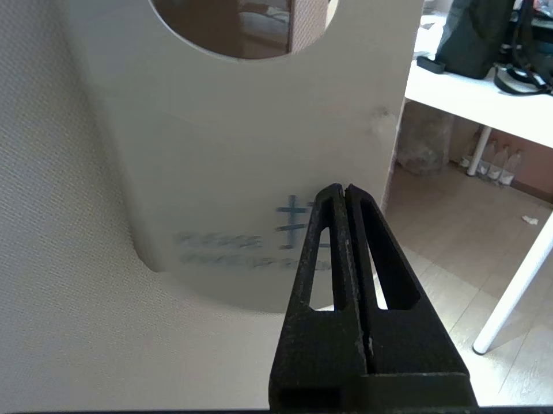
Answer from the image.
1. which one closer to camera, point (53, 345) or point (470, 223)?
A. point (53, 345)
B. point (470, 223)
A. point (53, 345)
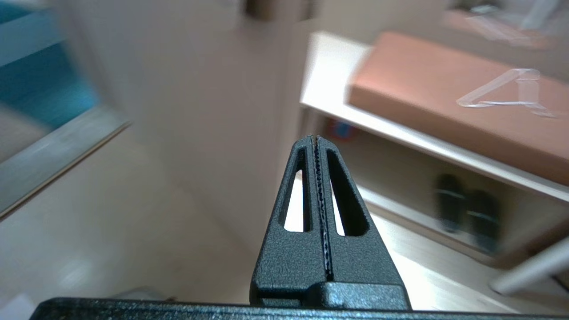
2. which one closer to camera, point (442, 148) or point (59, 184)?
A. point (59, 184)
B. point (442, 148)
B. point (442, 148)
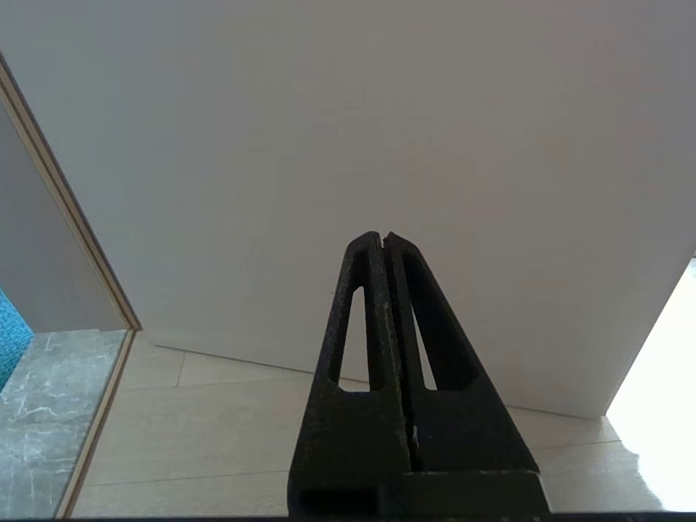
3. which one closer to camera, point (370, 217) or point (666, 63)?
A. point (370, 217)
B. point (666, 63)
B. point (666, 63)
